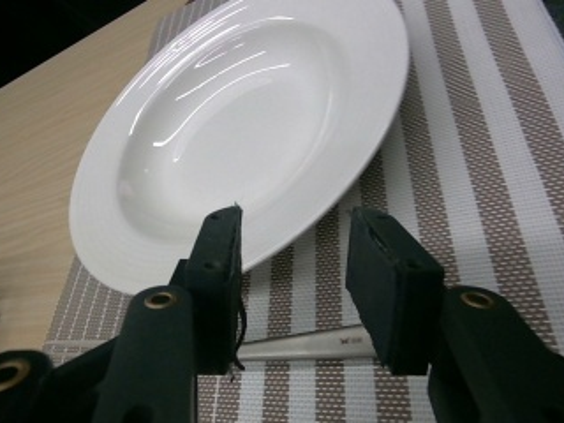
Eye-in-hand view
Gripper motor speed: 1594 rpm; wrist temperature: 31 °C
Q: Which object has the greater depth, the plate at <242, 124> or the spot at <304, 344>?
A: The plate.
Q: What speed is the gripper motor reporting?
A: The gripper motor is reporting 1594 rpm.
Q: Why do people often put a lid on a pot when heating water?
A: A lid traps heat, so the water boils faster and uses less energy.
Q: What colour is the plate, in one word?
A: White
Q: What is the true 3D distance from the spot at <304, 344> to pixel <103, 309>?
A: About 13.8 centimetres.
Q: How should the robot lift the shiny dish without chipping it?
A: Gently, by the rim
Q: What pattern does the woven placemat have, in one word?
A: Striped
